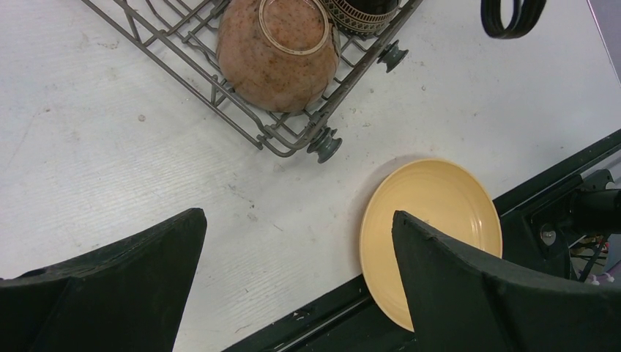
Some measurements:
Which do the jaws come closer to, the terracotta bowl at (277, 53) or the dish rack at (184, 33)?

the terracotta bowl

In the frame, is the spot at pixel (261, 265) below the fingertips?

yes

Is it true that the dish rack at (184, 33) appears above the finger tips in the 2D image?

yes

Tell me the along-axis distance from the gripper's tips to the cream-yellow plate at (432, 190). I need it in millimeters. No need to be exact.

159 mm

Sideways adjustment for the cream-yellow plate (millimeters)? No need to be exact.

157 mm to the right

